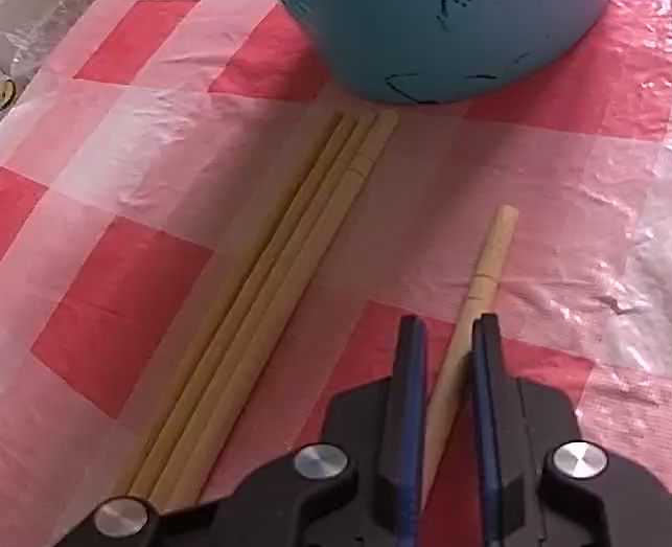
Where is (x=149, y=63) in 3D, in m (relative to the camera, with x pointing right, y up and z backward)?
(-0.086, 0.090, -0.268)

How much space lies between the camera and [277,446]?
0.14 meters

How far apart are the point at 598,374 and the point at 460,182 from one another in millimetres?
63

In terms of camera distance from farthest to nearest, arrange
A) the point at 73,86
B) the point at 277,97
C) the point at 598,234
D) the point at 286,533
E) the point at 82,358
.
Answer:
the point at 73,86, the point at 277,97, the point at 82,358, the point at 598,234, the point at 286,533

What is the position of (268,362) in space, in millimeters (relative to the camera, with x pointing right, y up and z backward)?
(-17, -22, -156)

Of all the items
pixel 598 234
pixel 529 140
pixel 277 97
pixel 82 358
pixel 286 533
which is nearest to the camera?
pixel 286 533

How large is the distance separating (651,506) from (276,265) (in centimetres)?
12.0

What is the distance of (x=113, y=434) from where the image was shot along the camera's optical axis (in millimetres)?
167

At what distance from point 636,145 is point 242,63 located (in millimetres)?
152

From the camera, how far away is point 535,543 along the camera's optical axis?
7.2 cm

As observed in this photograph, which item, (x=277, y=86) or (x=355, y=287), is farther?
(x=277, y=86)

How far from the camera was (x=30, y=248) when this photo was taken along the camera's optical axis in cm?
23.3

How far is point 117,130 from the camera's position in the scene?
9.80 inches

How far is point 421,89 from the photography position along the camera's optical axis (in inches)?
6.79

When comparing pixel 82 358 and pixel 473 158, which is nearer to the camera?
pixel 473 158

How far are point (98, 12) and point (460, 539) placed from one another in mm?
324

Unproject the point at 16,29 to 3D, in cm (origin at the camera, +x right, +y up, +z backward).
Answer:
(-55.6, 37.8, -93.1)

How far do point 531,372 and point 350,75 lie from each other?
104mm

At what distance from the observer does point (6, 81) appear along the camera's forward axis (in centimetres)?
88.4

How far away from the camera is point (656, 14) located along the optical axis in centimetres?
15.5

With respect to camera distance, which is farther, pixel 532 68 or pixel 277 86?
pixel 277 86

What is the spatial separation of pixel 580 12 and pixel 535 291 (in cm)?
8.2

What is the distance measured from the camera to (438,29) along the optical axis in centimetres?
15.1
